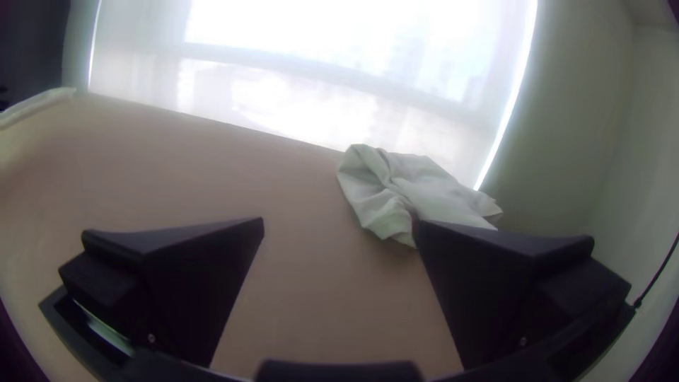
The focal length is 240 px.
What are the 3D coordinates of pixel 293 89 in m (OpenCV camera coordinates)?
(-0.145, -0.227, 0.727)

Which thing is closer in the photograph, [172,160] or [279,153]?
[172,160]

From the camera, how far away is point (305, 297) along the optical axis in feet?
0.647

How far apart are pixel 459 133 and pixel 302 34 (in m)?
0.589

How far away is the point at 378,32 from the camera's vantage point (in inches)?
24.97

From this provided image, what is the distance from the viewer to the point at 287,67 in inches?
27.57

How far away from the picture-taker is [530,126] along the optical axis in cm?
59.8

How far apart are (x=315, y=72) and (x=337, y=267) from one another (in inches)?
23.70

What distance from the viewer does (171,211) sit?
237 millimetres

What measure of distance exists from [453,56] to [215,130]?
690mm

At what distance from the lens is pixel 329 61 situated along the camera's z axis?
2.245 ft

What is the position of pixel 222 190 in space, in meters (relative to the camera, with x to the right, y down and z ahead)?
(-0.164, 0.039, 0.309)

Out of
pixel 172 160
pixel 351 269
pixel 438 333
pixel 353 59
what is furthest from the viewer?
pixel 353 59

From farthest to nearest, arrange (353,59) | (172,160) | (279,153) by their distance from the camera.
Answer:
(353,59), (279,153), (172,160)

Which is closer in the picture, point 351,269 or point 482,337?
point 482,337

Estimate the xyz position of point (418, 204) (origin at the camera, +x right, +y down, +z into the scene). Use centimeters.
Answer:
(11.0, 6.0, 32.8)

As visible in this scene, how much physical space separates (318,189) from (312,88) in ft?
1.432

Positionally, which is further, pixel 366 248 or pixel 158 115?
pixel 158 115

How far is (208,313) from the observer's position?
5.8 centimetres

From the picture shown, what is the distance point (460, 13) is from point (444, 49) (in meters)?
0.140

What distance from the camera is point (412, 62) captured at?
0.661m

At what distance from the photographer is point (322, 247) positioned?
26.7 centimetres

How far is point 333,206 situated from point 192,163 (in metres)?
0.242
